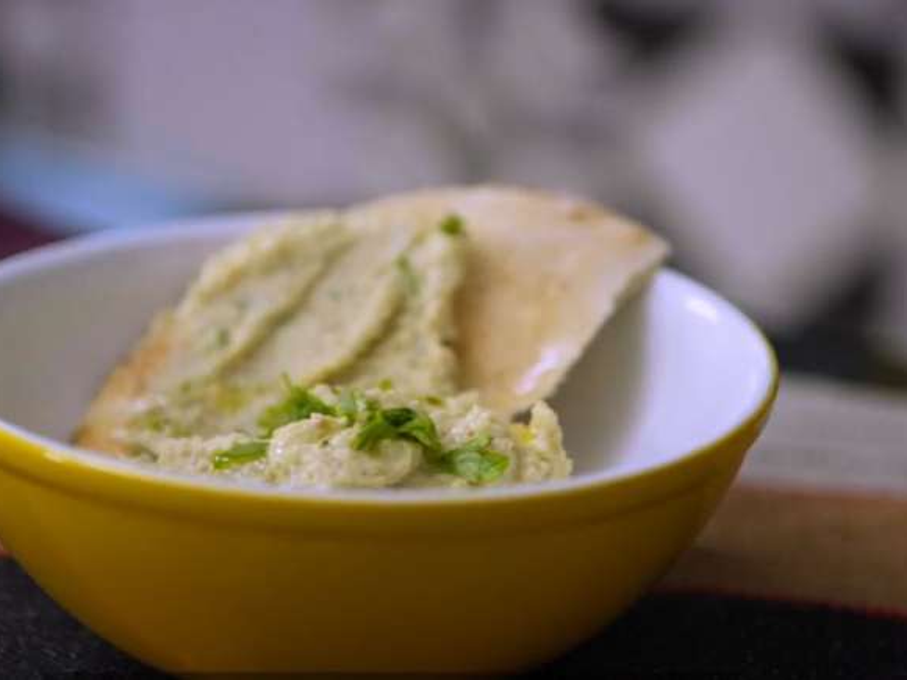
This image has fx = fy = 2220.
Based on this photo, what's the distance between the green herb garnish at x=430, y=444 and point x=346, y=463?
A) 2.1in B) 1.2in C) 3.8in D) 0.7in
D)

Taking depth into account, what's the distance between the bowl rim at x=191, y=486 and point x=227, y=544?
0.5in

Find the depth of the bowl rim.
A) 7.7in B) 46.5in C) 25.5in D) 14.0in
D)

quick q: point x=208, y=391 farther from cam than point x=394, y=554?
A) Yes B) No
A)

